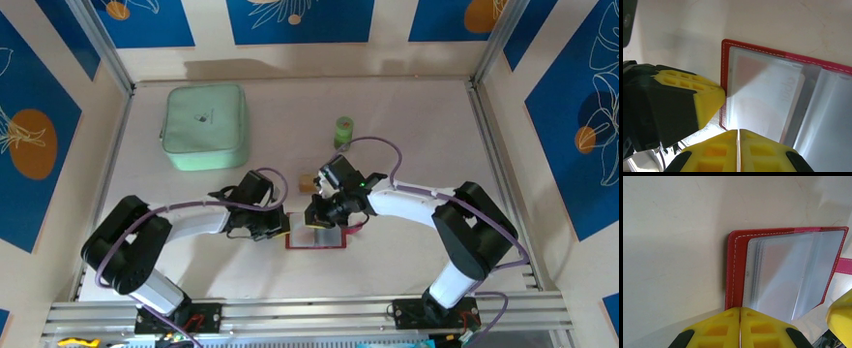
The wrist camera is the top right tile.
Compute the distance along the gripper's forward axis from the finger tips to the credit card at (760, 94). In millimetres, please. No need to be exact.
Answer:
27 millimeters
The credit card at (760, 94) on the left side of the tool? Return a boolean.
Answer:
False
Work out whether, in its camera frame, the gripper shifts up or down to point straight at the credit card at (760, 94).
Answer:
Up
